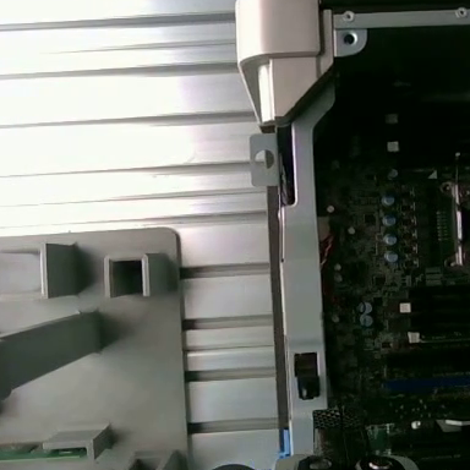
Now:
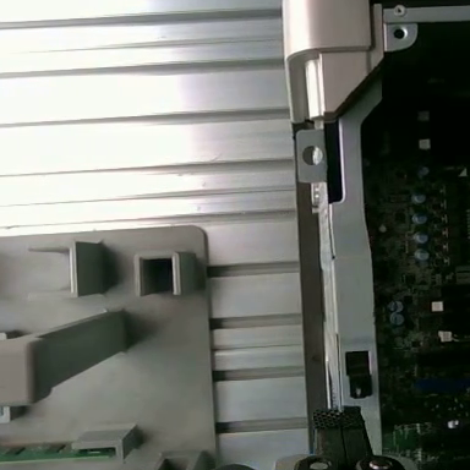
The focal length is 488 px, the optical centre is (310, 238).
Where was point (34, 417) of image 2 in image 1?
[7, 418]
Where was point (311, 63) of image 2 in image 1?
[263, 68]
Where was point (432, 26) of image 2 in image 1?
[381, 31]
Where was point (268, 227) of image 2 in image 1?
[243, 228]
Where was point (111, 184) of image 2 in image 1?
[85, 186]
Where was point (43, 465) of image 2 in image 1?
[16, 465]
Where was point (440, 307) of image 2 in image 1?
[407, 309]
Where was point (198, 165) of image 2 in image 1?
[174, 167]
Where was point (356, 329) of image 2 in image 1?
[304, 331]
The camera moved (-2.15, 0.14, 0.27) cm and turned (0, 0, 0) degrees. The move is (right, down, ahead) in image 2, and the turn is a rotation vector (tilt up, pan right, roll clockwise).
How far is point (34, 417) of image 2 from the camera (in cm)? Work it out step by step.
Same point in image 1: (7, 418)
Lens distortion: too large to triangulate
Estimated depth ≈ 36.0 cm
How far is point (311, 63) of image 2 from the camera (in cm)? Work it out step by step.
Same point in image 1: (263, 68)
Lens distortion: small
Without the rotation = (263, 68) rotated by (0, 0, 0) degrees = (263, 68)
Disparity in x = 263 − 311 = -48 px
Pixels from centre = 263 − 310 = -47 px
Depth = (focal length × move right − pixels from centre × move ahead) / disparity = (488 × (-2.15) − (-47) × 0.27) / (-48) = (-1049.2 − (-12.69)) / (-48) = -1036.51 / (-48) = 21.6 cm
